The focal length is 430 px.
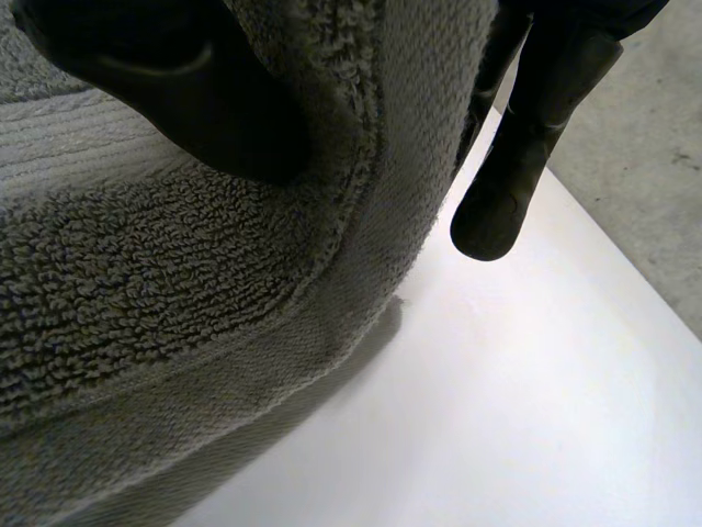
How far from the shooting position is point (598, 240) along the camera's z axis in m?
0.483

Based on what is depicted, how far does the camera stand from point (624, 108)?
477 mm

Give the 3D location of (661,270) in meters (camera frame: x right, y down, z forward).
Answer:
(0.372, 0.013, 0.506)

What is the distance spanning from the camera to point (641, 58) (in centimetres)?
45.5

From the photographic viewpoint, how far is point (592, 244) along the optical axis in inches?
18.44

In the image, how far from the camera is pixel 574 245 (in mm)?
434

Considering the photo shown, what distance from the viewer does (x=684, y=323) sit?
50.8cm

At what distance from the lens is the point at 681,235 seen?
1.588ft

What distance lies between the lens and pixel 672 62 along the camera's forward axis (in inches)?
17.39

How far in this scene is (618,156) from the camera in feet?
1.624

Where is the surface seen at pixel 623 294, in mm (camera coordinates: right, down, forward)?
(279, 35, 432)

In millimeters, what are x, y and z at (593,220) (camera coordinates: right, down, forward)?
(304, -49, 529)
